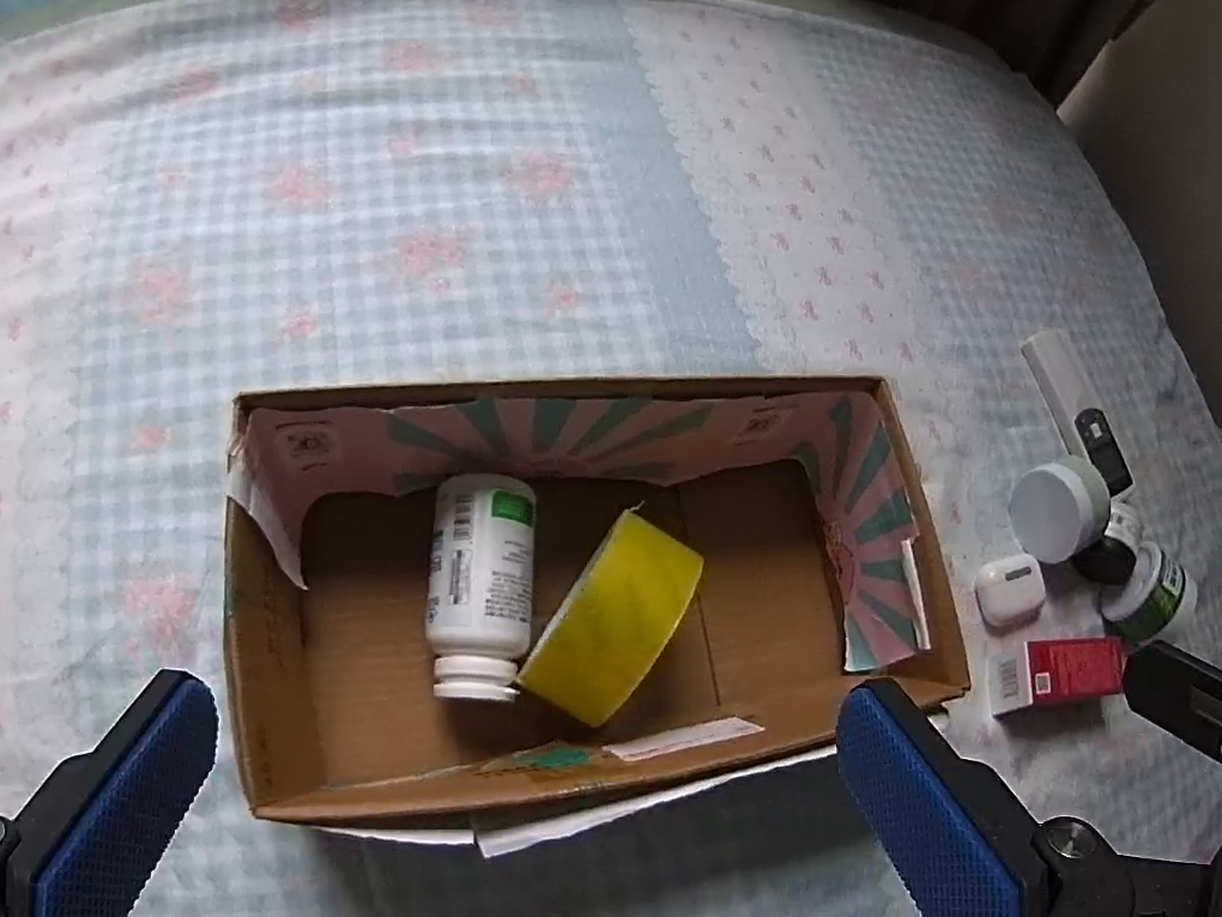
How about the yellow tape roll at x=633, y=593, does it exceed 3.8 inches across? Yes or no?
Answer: no
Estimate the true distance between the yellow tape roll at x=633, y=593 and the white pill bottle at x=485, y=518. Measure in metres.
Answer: Straight line: 0.084 metres.
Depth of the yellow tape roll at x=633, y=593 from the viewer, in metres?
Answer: Looks like 0.297 metres.
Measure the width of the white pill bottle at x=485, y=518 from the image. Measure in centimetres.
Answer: About 4.8 centimetres, judging by the image.
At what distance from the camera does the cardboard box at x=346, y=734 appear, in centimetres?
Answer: Depth: 33.9 centimetres.
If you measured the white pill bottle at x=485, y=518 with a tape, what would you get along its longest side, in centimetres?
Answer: I'd say 10.6 centimetres.
